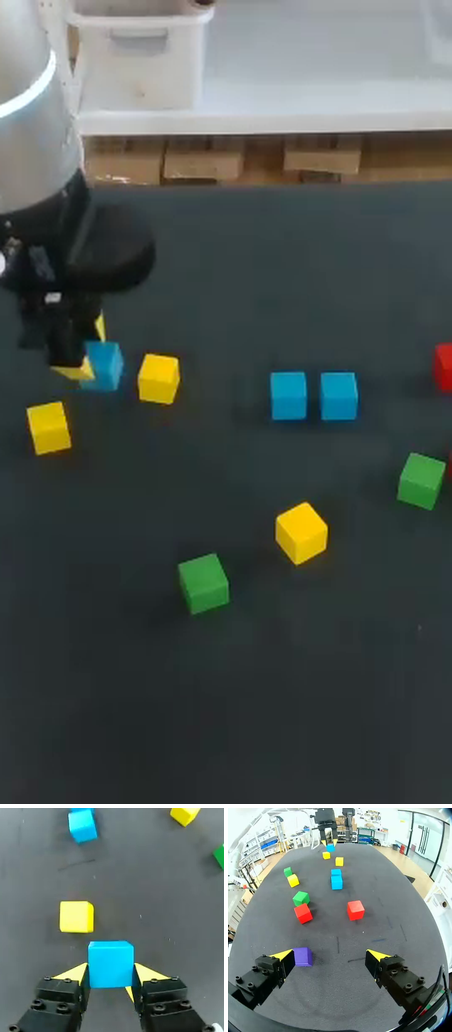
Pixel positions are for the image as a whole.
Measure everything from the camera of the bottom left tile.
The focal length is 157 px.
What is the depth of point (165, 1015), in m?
0.06
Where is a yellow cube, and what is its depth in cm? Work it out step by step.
Location: (77, 916)
Endpoints: (76, 901), (76, 933)
Size in pixels = 933 − 901 = 32 px
Actual size ≈ 3.3 cm
Depth = focal length × actual size / size in pixels = 157 × 3.3 / 32 = 16.2 cm
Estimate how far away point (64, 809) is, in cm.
20.9
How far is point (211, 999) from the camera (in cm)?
16.0
